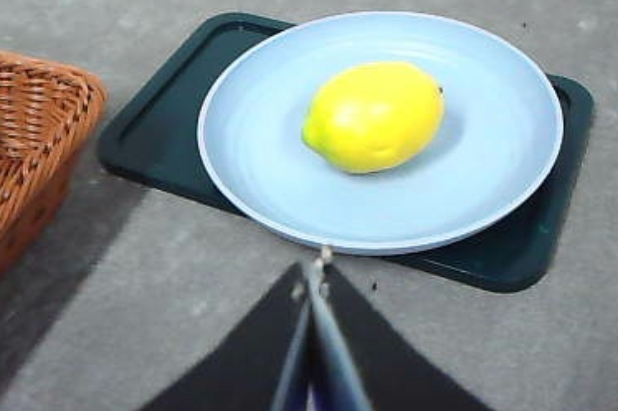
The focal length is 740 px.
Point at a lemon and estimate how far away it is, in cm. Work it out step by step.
Position in the image: (372, 118)
Endpoints: (306, 118), (442, 118)
Apparent size = 442 - 306 = 136 px
True size ≈ 7.1 cm
Depth = focal length · true size / apparent size = 740 · 7.1 / 136 = 38.6 cm
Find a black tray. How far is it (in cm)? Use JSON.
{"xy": [154, 124], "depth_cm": 46.0}
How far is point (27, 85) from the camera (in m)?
0.420
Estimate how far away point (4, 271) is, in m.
0.382
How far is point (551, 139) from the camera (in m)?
0.389
